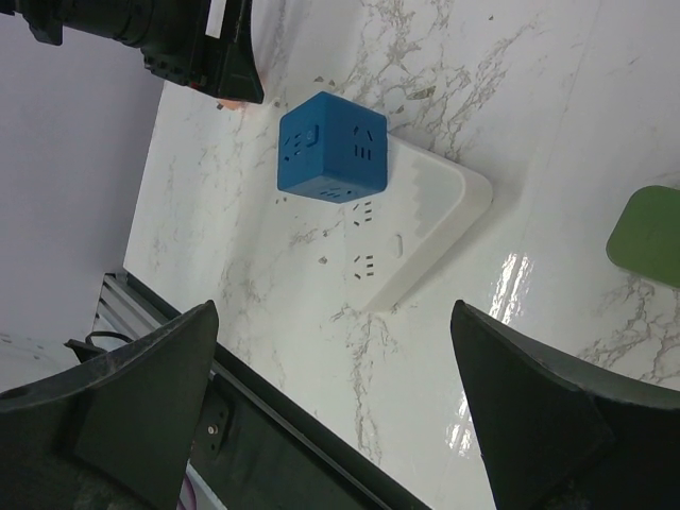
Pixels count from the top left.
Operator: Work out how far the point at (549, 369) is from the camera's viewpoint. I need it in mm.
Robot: 87 millimetres
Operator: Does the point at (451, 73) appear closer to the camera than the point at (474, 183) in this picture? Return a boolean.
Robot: False
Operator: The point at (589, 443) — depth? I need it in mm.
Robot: 68 millimetres
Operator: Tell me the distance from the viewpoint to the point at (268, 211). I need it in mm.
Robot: 448 millimetres
